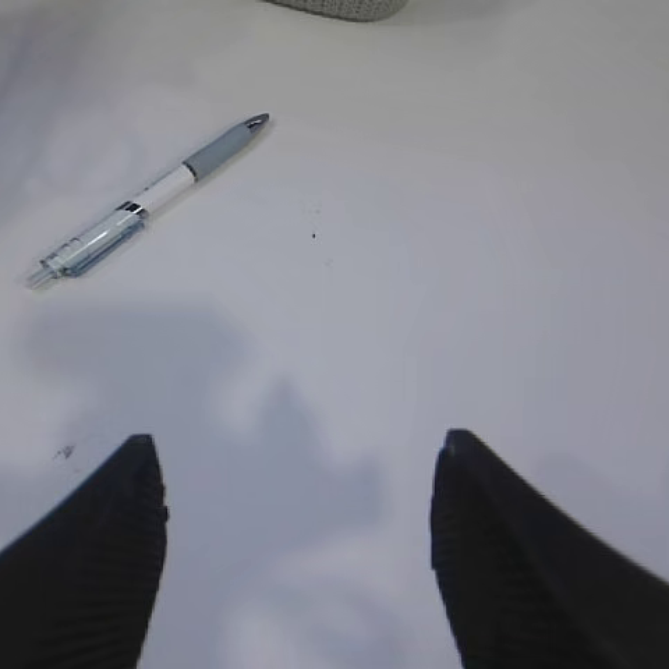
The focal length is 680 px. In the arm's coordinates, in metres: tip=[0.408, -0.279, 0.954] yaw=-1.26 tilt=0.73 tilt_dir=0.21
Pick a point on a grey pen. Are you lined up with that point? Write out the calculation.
Grey pen: pixel (91, 247)
Where the gripper would land if lowered straight down: (251, 491)
Error right in the image ≈ -0.075 m
Error up in the image ≈ 0.110 m
Image right, in the arm's axes = (cos(yaw), sin(yaw)) = (cos(-1.26), sin(-1.26)) = (0.306, -0.952)
Image up, in the arm's axes = (-sin(yaw), cos(yaw)) = (0.952, 0.306)
Move = error right · image right + error up · image up = -0.075 · (0.306, -0.952) + 0.110 · (0.952, 0.306) = (0.082, 0.105) m
Target = tip + move = (0.408, -0.279) + (0.082, 0.105) = (0.490, -0.174) m
Length of the move = √(0.082² + 0.105²) = 0.133 m
Lined up (within 0.02 m)? 0.133 ≥ 0.02, so no
